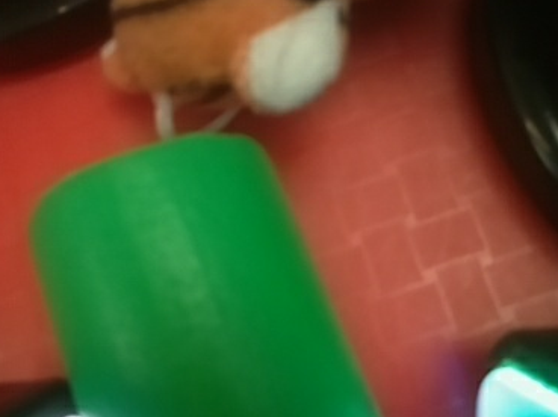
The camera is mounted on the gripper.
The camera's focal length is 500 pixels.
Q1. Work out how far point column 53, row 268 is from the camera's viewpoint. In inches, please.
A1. Roughly 2.0 in.

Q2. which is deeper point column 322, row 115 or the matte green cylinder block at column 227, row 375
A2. Point column 322, row 115.

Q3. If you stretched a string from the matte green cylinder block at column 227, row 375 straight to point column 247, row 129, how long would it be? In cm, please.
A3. Roughly 4.2 cm.

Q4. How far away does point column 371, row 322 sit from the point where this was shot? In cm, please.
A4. Roughly 6.7 cm.

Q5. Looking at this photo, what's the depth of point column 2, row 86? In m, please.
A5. Roughly 0.084 m.

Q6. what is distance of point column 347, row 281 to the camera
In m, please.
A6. Roughly 0.069 m.

